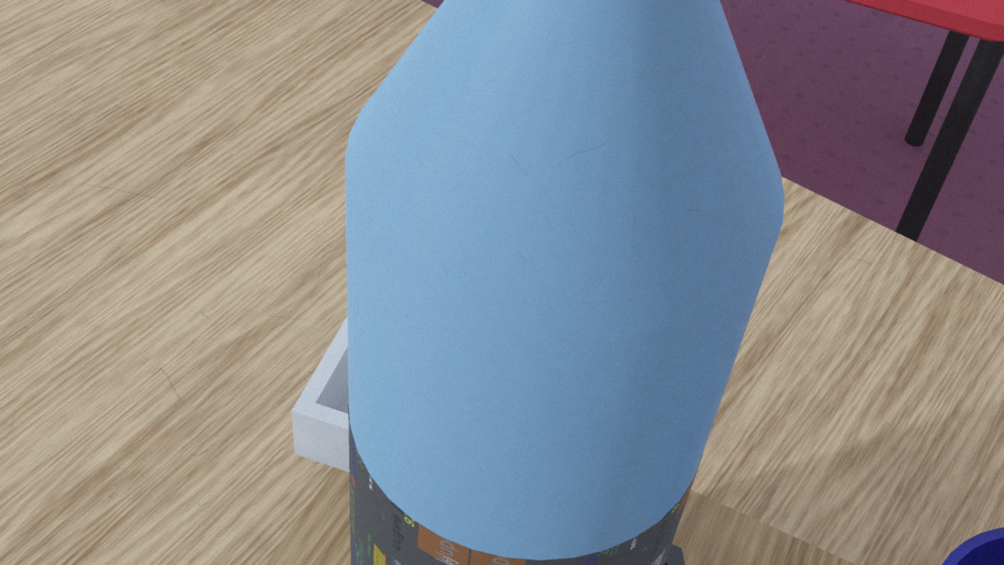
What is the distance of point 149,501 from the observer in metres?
0.451

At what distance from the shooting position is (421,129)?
8.55 inches

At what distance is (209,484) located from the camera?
45.8cm

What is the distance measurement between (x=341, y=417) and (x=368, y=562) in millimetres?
142

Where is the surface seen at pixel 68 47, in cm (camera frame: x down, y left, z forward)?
(-12.1, 22.4, 63.0)

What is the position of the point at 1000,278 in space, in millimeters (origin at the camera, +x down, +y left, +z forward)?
(-5, -670, 1641)

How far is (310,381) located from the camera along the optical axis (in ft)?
1.510

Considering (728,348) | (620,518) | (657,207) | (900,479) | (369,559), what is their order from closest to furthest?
(657,207) < (728,348) < (620,518) < (369,559) < (900,479)

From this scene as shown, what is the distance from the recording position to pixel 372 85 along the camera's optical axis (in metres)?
0.629

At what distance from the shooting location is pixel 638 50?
200 millimetres

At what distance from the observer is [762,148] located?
23.1 cm

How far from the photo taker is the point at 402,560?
0.291 meters

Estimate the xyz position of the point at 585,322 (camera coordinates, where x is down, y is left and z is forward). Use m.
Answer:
(0.007, -0.015, 0.214)

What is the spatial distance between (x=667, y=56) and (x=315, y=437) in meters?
0.289

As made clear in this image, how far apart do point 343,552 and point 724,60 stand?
284 millimetres

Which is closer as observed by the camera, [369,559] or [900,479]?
[369,559]

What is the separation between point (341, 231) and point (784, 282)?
0.203m

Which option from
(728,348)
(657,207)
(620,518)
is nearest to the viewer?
(657,207)

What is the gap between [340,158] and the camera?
1.931ft

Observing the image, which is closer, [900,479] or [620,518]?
[620,518]

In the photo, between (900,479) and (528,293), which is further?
(900,479)

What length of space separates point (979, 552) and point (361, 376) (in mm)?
190

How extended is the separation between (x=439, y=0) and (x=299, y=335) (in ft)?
5.065
